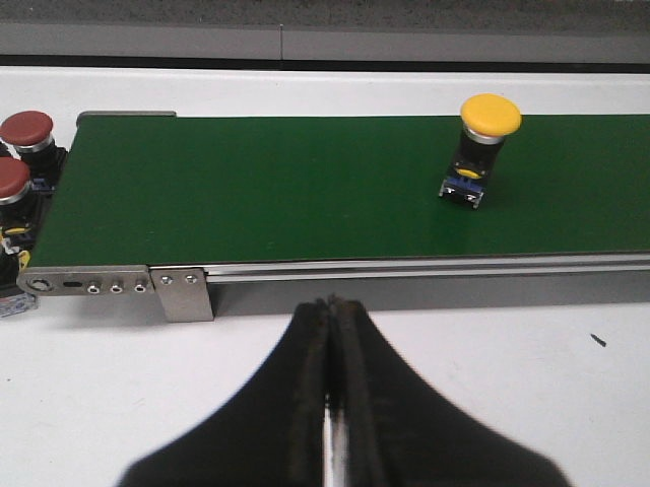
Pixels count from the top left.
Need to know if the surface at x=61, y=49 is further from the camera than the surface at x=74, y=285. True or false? True.
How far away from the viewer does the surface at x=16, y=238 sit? About 0.376 meters from the camera.
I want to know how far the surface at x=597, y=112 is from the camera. It's roughly 0.564 meters from the lens.
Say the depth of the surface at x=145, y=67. I'd estimate 0.576 meters.
